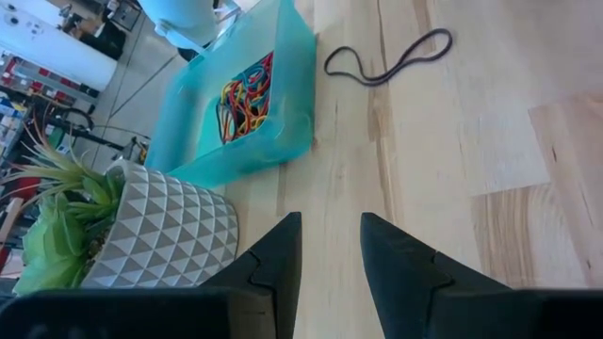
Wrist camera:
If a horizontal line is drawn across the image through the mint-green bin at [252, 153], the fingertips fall below it.
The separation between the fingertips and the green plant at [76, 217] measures 0.24 metres.
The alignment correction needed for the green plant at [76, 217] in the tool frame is 0.20 metres to the left and 0.06 metres down.
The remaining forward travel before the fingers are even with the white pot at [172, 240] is 0.14 metres.
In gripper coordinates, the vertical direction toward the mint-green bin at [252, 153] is down.
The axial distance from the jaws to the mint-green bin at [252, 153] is 0.19 metres.
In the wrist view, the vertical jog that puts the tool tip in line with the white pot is 0.09 metres down.
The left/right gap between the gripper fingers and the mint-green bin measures 0.06 metres to the left.
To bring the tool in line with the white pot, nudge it left.
